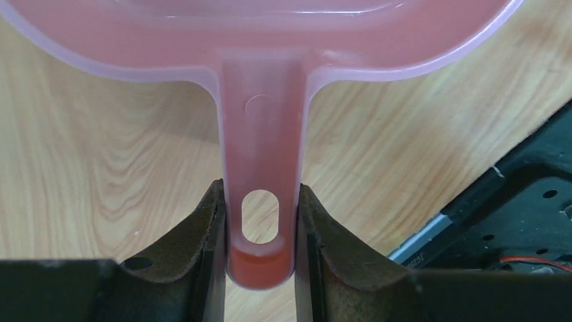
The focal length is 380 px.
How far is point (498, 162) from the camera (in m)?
0.178
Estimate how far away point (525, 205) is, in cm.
19.2
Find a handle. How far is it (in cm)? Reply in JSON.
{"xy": [262, 107], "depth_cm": 11.2}
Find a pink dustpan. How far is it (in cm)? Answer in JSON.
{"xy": [262, 17], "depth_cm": 12.2}
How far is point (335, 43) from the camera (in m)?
0.117
